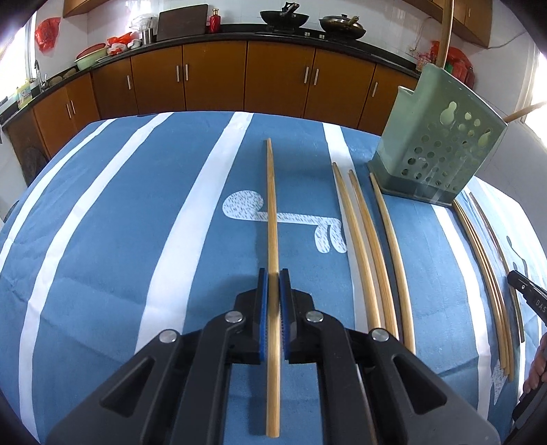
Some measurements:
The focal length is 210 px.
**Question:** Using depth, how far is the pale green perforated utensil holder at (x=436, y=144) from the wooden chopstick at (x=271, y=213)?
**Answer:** 175 mm

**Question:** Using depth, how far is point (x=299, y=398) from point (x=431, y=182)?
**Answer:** 241 mm

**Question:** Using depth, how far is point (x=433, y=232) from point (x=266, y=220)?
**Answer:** 177 mm

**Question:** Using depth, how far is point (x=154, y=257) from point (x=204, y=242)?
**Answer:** 39 mm

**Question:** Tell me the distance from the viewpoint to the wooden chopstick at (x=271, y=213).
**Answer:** 162 mm

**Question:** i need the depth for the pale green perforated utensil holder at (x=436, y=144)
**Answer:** 151 mm

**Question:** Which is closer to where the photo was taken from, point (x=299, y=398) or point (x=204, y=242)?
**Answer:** point (x=299, y=398)

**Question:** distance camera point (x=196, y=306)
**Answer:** 117 mm

